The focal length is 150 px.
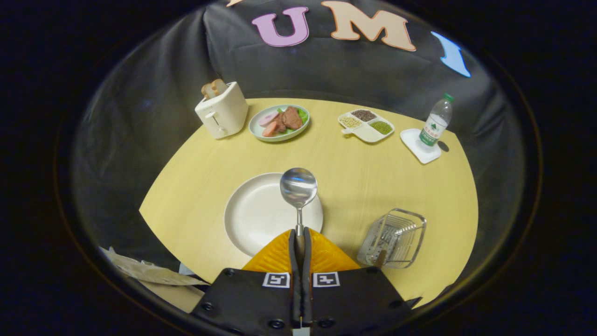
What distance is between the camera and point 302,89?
2.148ft

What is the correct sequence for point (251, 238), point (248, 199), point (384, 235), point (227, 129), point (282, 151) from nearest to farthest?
point (384, 235) < point (251, 238) < point (248, 199) < point (282, 151) < point (227, 129)

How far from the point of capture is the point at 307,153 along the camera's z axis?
41.8 centimetres

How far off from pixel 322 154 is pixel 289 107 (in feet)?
0.883

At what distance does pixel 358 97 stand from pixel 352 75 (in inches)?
4.83

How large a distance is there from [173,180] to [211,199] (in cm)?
24.3

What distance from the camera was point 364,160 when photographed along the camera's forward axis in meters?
0.380

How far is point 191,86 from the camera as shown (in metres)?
0.580

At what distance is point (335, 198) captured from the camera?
32.9 cm

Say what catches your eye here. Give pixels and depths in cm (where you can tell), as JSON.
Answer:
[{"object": "spoon", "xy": [298, 188]}, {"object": "water bottle", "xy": [436, 123]}, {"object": "plate", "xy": [252, 214], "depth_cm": 31.5}]

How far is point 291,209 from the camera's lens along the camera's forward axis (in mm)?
315

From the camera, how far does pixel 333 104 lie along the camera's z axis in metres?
0.583

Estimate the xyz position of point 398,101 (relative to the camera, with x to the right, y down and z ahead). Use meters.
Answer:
(0.419, -0.362, 0.498)

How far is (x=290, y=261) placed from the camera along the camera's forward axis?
0.086m

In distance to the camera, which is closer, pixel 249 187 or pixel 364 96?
pixel 249 187

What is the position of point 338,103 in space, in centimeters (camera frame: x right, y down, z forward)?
(15.9, -34.9, 58.4)

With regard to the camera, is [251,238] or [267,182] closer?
[251,238]

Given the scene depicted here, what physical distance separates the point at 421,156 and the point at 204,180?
2.174 ft
